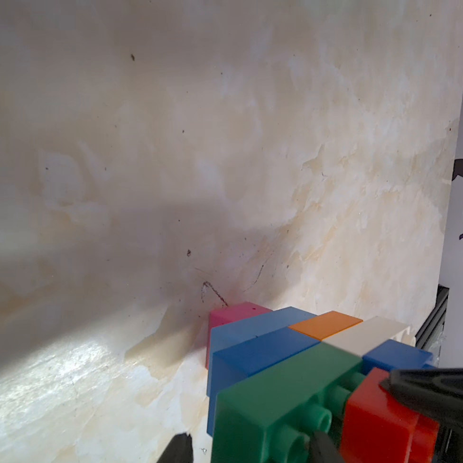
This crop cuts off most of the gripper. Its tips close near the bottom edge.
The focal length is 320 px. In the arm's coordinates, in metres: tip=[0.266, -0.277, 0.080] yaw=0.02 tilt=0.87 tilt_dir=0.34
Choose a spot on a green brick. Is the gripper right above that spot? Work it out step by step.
Green brick: pixel (261, 394)
Where the gripper would land: (246, 453)
Offset right in the image ≈ 0.005 m
Offset up in the image ≈ 0.017 m
Image right, in the arm's axes = (cos(yaw), sin(yaw)) = (cos(0.02), sin(0.02)) = (1.000, 0.020)
Image up, in the arm's axes = (-sin(yaw), cos(yaw)) = (-0.020, 1.000)
Move = offset right * image right + offset up * image up = 0.005 * (1.000, 0.020) + 0.017 * (-0.020, 1.000) = (0.005, 0.017) m
Target = tip + move = (0.266, -0.277) + (0.005, 0.017) = (0.271, -0.260) m
Length of the move = sqrt(0.005^2 + 0.017^2) = 0.018 m
Lined up (within 0.02 m)? 0.018 < 0.02, so yes
